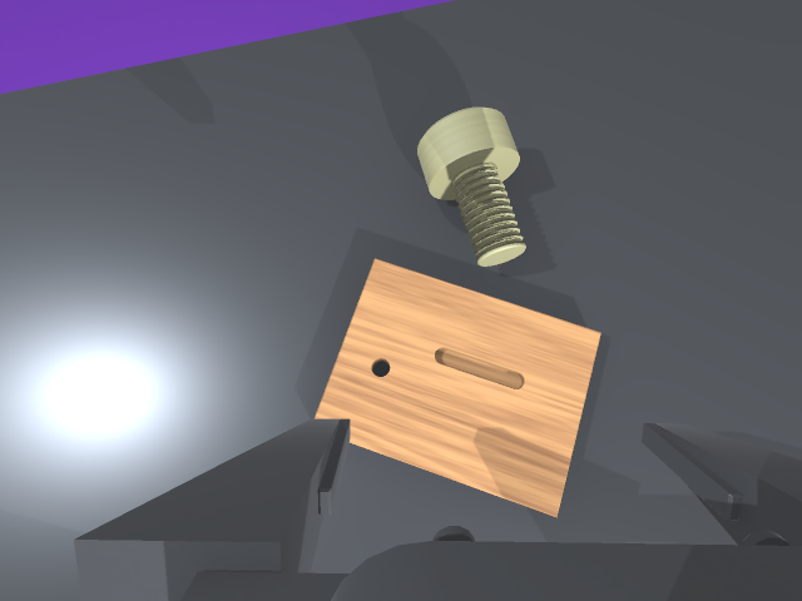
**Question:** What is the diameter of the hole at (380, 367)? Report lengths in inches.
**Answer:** 0.3 inches

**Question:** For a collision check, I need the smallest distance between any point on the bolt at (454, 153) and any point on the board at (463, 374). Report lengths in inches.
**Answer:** 0.4 inches

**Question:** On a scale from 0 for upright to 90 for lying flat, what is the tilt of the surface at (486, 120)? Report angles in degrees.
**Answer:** 72 degrees

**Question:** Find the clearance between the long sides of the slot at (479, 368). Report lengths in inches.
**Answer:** 0.3 inches

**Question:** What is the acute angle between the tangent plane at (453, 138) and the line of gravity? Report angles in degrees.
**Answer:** 64 degrees

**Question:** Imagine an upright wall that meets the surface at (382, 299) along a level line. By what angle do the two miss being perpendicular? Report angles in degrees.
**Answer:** 0 degrees

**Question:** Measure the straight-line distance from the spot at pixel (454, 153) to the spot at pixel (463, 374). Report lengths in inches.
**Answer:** 3.3 inches

